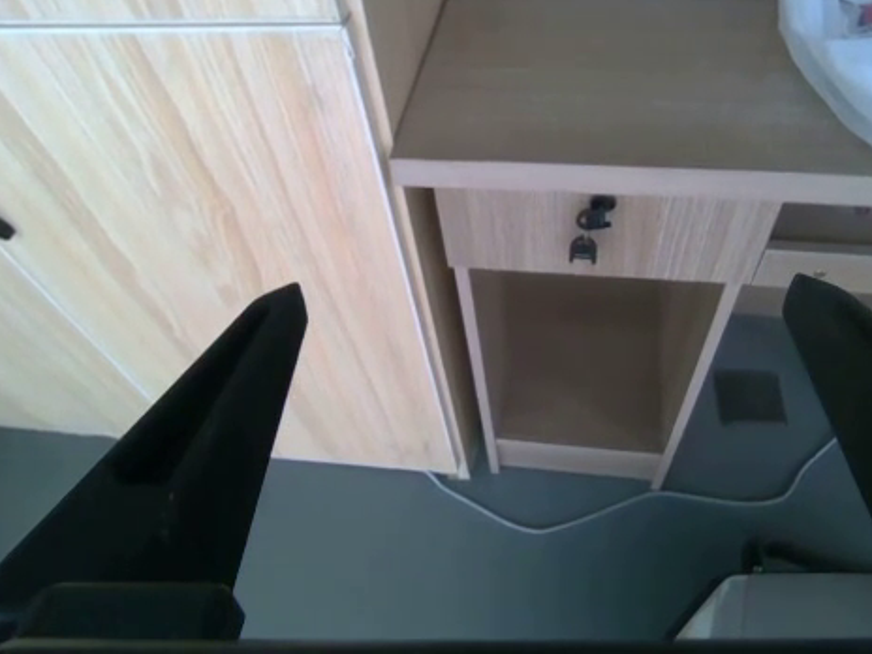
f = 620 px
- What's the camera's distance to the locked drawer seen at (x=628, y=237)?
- 56.5 centimetres
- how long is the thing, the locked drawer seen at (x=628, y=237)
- 29.7 centimetres
